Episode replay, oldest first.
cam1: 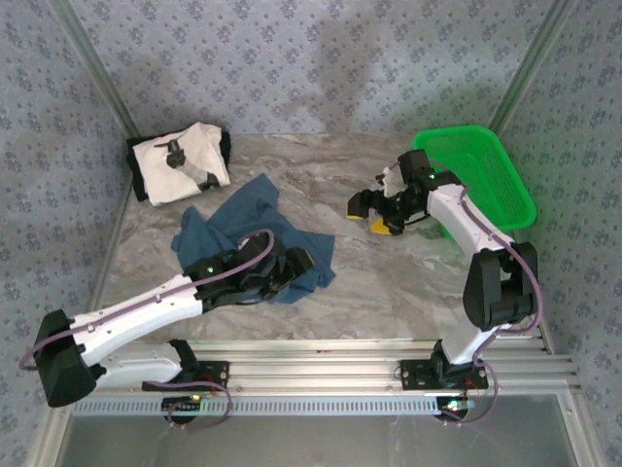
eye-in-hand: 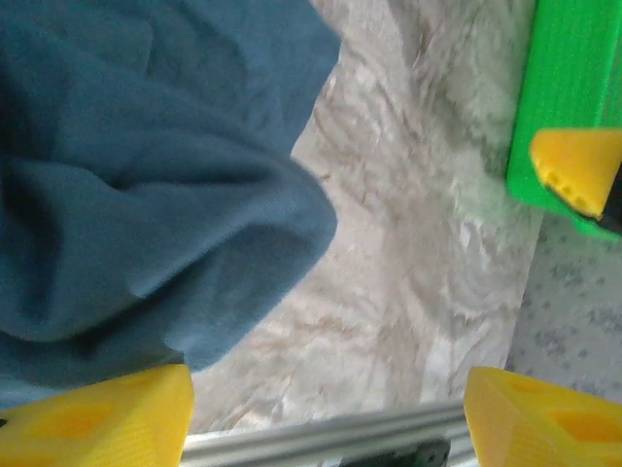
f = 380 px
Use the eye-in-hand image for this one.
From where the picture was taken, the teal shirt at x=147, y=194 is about 119 millimetres away.
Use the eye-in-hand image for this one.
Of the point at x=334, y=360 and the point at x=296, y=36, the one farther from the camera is the point at x=334, y=360.
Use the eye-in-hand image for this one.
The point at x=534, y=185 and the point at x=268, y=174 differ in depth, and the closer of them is the point at x=268, y=174.
